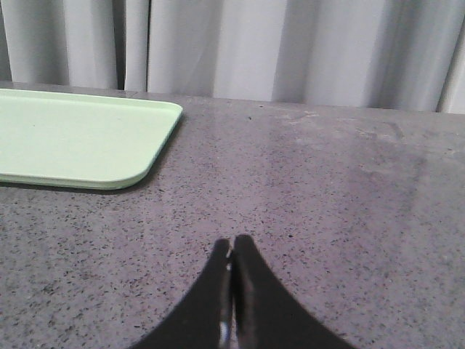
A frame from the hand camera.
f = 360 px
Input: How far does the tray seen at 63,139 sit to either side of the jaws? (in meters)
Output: 0.197 meters to the left.
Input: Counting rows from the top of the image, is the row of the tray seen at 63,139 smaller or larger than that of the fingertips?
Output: Smaller.
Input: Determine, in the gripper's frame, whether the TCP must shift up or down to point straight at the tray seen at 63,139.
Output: Down.
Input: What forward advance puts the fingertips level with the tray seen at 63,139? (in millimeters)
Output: Approx. 299 millimeters.
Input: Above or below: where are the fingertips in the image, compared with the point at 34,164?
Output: Below.
